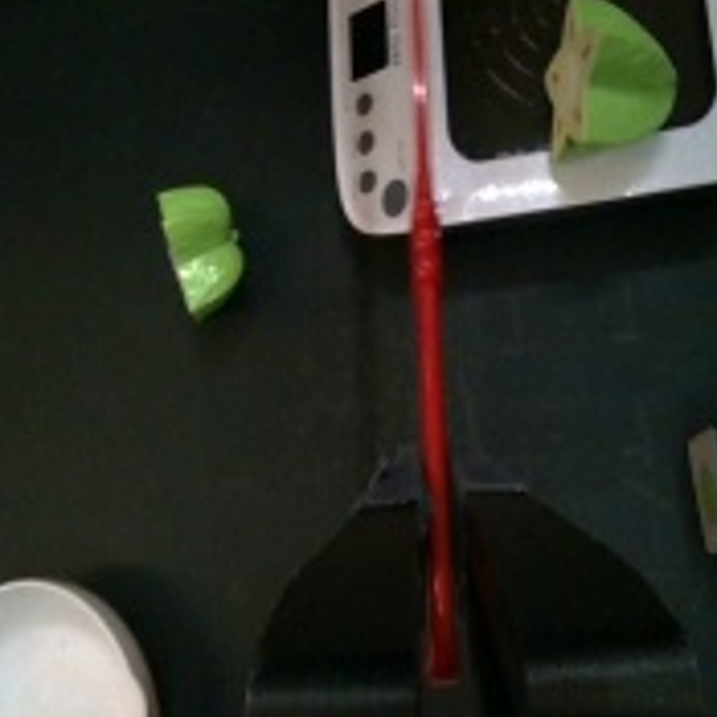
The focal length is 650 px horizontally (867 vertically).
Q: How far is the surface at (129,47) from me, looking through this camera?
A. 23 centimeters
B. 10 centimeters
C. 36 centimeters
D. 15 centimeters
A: C
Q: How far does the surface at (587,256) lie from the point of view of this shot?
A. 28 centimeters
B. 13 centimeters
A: A
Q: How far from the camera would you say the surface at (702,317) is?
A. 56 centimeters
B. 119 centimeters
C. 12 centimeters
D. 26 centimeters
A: D
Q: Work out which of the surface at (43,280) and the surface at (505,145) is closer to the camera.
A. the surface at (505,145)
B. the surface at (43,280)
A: A
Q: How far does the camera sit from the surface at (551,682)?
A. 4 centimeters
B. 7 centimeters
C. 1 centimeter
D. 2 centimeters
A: B
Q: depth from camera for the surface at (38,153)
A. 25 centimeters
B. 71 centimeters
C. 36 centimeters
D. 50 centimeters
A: C
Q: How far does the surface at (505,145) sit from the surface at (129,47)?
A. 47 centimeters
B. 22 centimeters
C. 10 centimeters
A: B
